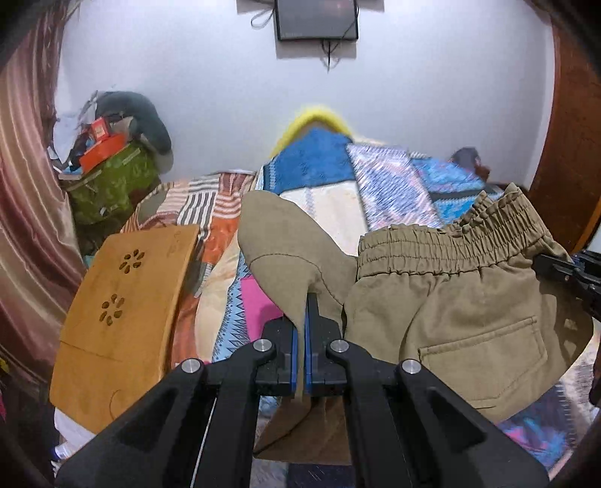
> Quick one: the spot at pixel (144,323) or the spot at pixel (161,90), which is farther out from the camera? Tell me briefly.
It's the spot at pixel (161,90).
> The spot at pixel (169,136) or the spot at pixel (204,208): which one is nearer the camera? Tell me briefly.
The spot at pixel (204,208) is closest.
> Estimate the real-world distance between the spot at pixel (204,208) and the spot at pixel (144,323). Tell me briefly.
roughly 417 millimeters
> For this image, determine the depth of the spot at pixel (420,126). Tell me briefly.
About 1189 millimeters.
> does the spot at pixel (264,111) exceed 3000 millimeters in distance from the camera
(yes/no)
no
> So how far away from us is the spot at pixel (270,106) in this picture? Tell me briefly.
About 1098 millimeters from the camera.
